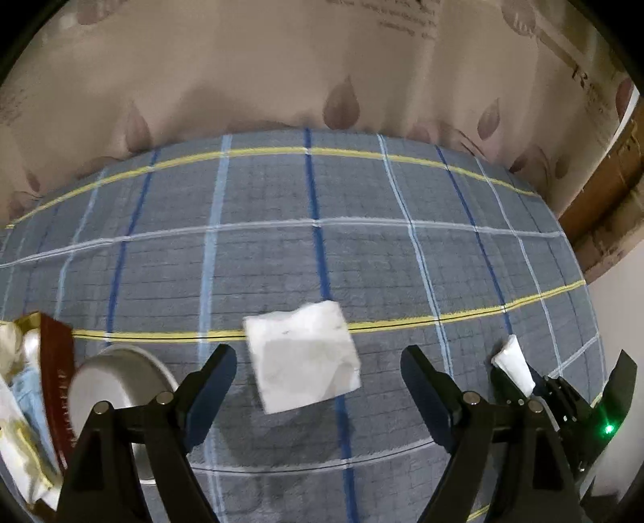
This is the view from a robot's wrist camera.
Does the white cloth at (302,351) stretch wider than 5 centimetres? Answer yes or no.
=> yes
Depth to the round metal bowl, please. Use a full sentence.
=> In camera coordinates, the round metal bowl has a depth of 12.6 centimetres.
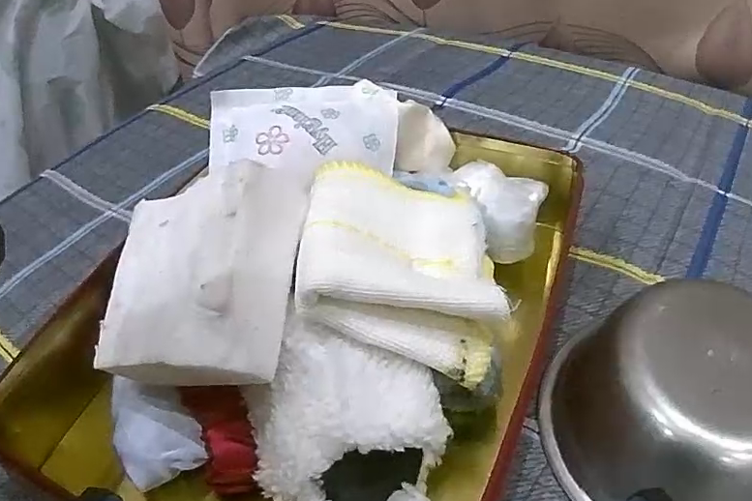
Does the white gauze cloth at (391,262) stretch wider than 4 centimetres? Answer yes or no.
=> yes
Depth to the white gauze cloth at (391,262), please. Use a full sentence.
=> In camera coordinates, the white gauze cloth at (391,262) has a depth of 18.9 centimetres.
